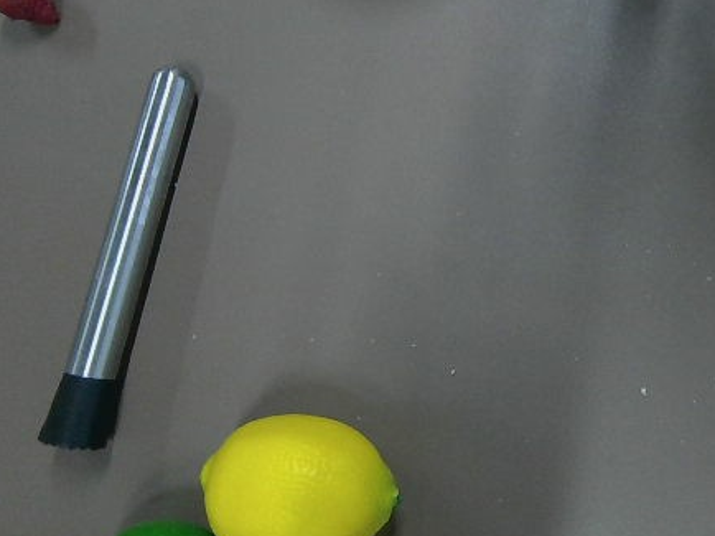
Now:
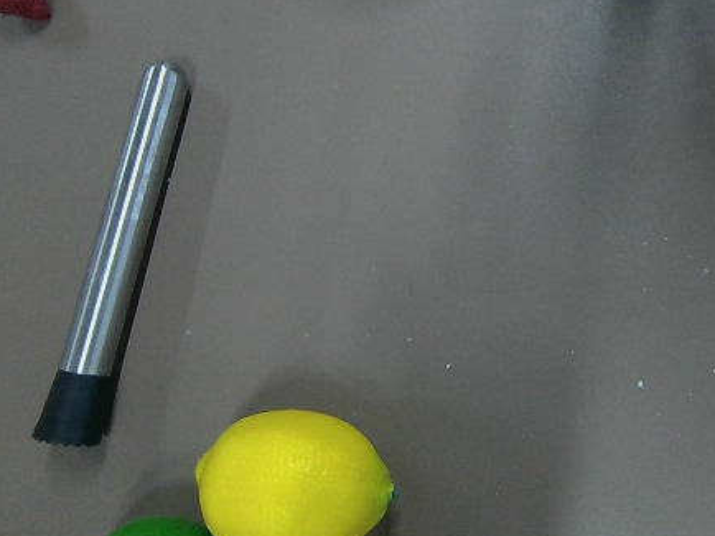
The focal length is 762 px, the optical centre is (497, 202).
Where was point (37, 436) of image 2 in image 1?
[42, 438]
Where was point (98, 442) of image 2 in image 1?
[103, 446]
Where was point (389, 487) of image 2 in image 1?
[394, 491]
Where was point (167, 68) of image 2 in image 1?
[175, 73]
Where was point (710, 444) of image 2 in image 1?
[713, 451]
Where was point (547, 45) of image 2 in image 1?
[553, 53]
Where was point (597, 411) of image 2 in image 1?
[600, 418]
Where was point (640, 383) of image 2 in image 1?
[643, 390]
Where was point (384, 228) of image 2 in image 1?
[390, 234]
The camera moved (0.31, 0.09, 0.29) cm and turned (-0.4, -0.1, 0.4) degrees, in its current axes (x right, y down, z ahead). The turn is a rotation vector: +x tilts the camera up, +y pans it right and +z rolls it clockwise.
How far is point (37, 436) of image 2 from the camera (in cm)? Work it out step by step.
Match in image 1: (42, 438)
Lens distortion: small
Without the rotation = (42, 438) rotated by (0.4, 0.1, -0.4) degrees = (46, 435)
Shift in x = 46 − 37 = 9 px, too small to triangulate
Estimated depth ≈ 38.0 cm
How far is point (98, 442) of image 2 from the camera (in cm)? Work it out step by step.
Match in image 1: (103, 446)
Lens distortion: small
Without the rotation = (103, 446) rotated by (0.4, 0.1, -0.4) degrees = (107, 443)
Shift in x = 107 − 98 = 9 px, too small to triangulate
Estimated depth ≈ 38.9 cm
